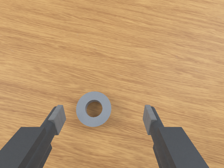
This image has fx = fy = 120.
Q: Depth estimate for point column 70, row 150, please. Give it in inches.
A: It's 8.2in away.
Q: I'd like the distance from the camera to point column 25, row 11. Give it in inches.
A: Maybe 12.0in.
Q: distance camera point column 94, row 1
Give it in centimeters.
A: It's roughly 33.2cm from the lens.
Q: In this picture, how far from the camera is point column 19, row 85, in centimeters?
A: Estimated at 24.0cm.
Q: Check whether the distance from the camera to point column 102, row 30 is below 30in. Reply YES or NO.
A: YES
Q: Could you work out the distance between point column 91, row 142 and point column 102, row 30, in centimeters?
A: It's about 26.3cm.
